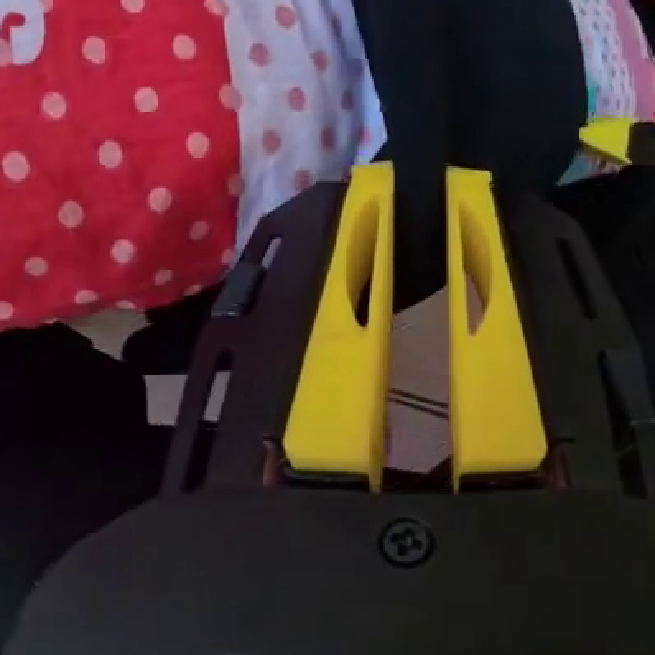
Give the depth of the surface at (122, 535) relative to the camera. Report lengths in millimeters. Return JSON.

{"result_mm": 62}

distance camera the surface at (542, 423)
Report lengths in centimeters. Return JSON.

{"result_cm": 6.9}

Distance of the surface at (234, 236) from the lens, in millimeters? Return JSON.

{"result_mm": 215}

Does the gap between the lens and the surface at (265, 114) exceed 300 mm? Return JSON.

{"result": false}

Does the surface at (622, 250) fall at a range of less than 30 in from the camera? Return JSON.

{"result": true}

